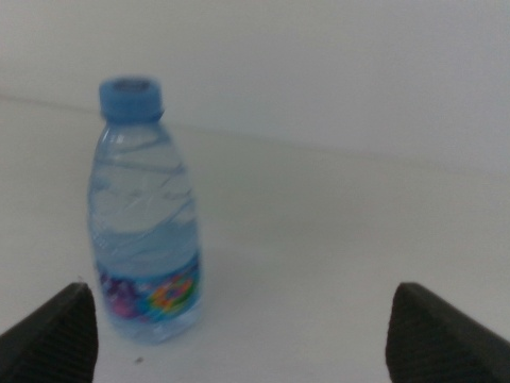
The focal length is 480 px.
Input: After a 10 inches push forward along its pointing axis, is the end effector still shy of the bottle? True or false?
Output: False.
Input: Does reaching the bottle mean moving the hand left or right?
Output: left
